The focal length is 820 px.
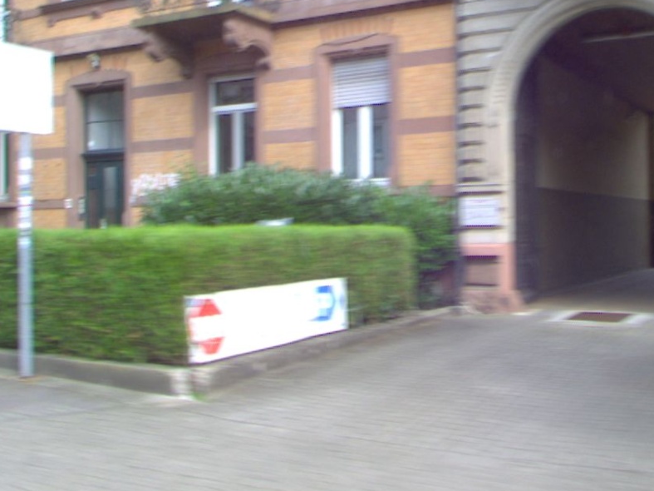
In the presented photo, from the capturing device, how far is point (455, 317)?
1116cm

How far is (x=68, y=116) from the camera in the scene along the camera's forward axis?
1622 centimetres

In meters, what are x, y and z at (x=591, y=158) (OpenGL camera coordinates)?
(5.59, 1.75, -16.71)

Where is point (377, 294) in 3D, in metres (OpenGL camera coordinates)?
(0.62, -0.55, -9.69)

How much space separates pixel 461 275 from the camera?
446 inches

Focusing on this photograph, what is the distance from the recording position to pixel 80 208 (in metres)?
16.2

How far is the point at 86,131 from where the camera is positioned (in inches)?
645

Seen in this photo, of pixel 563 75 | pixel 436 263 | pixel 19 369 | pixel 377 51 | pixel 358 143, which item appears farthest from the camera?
pixel 563 75

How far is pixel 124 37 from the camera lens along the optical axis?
15.4 meters

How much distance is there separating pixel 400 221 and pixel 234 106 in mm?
7216

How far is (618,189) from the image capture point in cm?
1878

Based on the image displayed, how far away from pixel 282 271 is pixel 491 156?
4.52 meters

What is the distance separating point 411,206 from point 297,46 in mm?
3452

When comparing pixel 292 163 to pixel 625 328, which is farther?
pixel 292 163

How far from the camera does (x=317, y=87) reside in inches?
515

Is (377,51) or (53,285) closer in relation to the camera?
(53,285)

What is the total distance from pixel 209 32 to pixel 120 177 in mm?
3453

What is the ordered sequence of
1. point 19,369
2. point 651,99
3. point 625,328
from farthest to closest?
point 651,99 → point 625,328 → point 19,369

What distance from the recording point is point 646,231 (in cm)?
2146

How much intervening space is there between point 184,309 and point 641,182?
56.2 feet

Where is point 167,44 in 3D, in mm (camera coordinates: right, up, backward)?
(-2638, 3248, -13921)

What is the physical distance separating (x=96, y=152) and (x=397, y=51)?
672 cm

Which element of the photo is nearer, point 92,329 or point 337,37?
point 92,329
